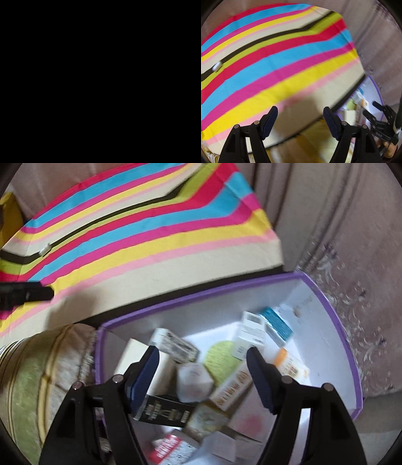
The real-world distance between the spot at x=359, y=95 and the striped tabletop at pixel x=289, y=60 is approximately 0.330 meters.
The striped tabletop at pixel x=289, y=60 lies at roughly 0.228 meters from the camera.
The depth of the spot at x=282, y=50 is 0.244 meters.
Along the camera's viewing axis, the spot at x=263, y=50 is 0.236 meters out.
